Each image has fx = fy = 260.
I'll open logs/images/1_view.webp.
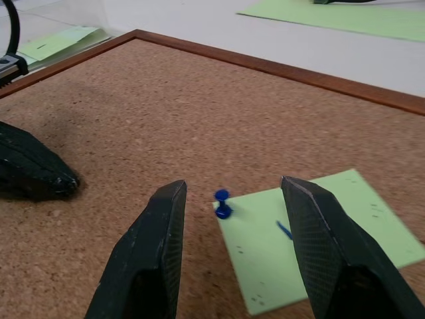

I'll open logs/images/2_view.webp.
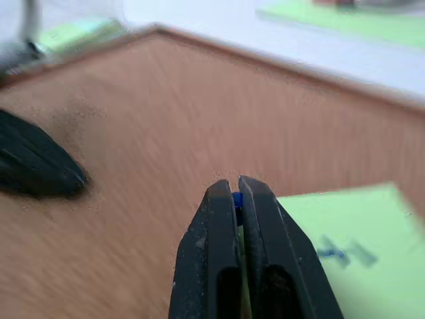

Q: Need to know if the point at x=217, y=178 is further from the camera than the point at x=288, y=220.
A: Yes.
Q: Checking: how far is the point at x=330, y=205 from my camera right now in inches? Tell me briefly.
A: 4.6in or so.
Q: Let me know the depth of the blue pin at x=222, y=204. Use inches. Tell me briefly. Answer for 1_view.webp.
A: About 4.5in from the camera.
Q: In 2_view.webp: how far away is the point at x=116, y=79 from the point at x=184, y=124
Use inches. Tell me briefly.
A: About 3.7in apart.
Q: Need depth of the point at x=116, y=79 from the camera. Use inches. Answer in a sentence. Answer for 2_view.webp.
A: The point at x=116, y=79 sits about 8.8in away.
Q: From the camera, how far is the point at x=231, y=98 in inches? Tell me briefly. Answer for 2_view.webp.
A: 7.5in, roughly.
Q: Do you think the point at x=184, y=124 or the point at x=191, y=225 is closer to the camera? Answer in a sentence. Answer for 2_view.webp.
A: The point at x=191, y=225 is in front.
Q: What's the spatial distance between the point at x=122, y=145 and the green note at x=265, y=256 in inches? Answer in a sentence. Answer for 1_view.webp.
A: My estimate is 4.2in.
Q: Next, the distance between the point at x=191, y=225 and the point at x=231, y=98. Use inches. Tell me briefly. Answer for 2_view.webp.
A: Close to 5.2in.
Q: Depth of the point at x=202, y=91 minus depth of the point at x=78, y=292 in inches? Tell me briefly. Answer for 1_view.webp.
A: 4.0in behind.
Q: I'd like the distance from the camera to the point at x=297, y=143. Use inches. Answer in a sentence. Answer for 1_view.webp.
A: I'd say 6.0in.
